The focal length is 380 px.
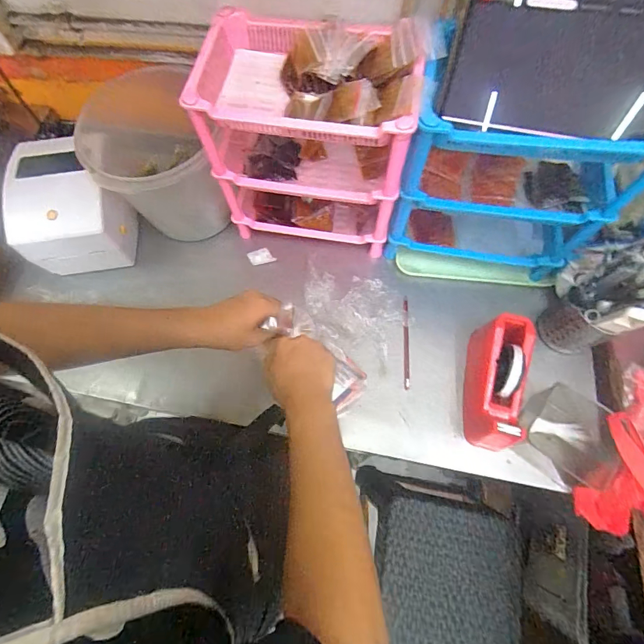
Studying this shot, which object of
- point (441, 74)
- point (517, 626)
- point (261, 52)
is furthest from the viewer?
point (517, 626)

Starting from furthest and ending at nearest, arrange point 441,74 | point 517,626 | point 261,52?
point 517,626, point 261,52, point 441,74

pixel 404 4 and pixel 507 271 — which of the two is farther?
pixel 507 271

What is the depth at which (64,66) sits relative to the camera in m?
0.69

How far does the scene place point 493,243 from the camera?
745 mm

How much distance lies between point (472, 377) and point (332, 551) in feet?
1.50

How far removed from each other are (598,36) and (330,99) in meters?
0.31

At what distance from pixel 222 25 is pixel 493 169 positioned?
47.5 cm

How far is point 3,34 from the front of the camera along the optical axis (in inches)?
23.99

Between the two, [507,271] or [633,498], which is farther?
[507,271]

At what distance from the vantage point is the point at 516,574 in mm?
806

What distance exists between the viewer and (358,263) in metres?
0.75

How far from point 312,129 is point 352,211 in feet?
0.96

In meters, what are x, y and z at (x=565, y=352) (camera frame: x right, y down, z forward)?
(0.414, 0.046, 0.672)

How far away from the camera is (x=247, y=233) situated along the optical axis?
29.80 inches

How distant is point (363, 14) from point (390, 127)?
0.26 metres

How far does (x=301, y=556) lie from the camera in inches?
12.25

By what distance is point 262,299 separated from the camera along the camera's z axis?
489 mm

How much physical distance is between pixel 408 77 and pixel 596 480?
1.991 feet

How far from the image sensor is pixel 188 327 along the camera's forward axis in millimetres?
462

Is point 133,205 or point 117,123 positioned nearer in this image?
point 133,205

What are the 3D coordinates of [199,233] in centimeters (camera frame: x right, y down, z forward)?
(-26.0, -19.0, 76.7)

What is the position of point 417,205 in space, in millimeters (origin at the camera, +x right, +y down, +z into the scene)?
(146, -186, 581)
